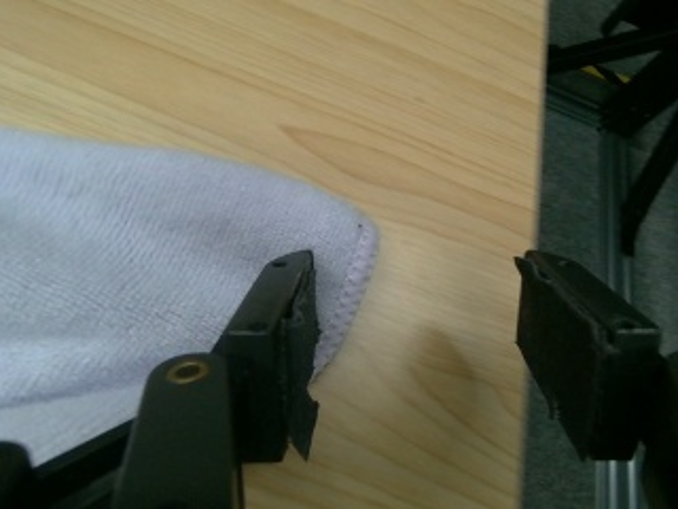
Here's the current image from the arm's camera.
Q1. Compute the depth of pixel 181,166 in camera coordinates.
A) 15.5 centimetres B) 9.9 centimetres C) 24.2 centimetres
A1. B

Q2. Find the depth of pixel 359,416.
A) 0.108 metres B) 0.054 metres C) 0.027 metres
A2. A

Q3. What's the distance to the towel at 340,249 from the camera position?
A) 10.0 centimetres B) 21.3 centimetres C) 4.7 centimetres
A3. A

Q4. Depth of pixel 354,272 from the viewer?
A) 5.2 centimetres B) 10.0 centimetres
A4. B

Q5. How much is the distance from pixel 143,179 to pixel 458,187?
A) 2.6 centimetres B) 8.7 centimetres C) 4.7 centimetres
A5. B

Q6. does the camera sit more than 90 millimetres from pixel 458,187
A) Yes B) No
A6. A

